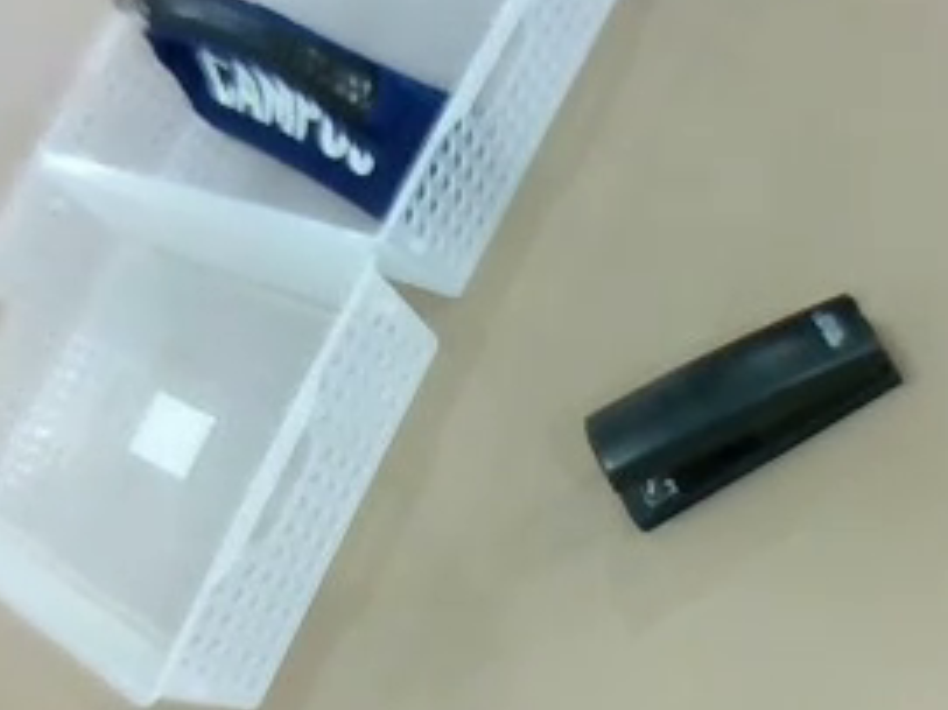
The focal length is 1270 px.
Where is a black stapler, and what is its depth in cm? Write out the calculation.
Location: (711, 421)
Edges: (607, 477), (876, 337)
Span in the image = sqrt((876 - 607)^2 + (477 - 337)^2) = 303 px
Physical span: about 11.1 cm
Distance from the camera = focal length * physical span / span in the image = 1270 * 11.1 / 303 = 46.5 cm
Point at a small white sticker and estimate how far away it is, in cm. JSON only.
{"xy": [176, 424], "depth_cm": 64.8}
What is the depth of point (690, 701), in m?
0.47
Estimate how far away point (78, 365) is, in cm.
70.5
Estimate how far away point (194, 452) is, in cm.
63.6
